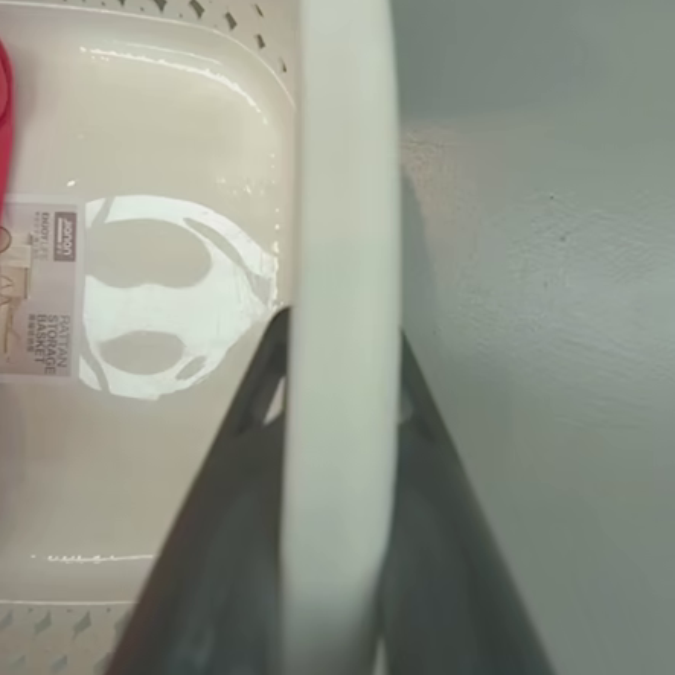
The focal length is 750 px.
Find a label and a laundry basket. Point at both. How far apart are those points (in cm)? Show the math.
Label: at (25, 346), depth ≈ 20.5 cm
Laundry basket: at (207, 64), depth ≈ 20.6 cm
Offset in the image plane ≈ 9.2 cm
Depth offset = 20.6 − 20.5 = 0.1 cm
Distance = √(offset in the image plane² + depth offset²) = √(9.2² + 0.1²) = 9.2 cm
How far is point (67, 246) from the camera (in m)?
0.206
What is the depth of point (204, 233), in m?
0.210
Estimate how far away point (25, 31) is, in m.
0.202
